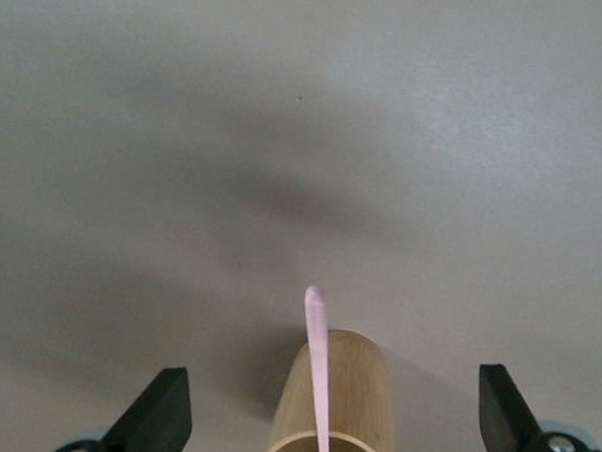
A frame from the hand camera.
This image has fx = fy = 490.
Question: Should the photographer's focus distance for the pink chopstick at <316, 298> be set nearer or farther compared with that for the wooden cup at <360, 419>?
(A) farther (B) nearer
Answer: (B) nearer

Question: If the camera faces along -z, as in OpenGL, which would have the larger z coordinate, the pink chopstick at <316, 298> or the wooden cup at <360, 419>?
(A) the wooden cup (B) the pink chopstick
Answer: (B) the pink chopstick

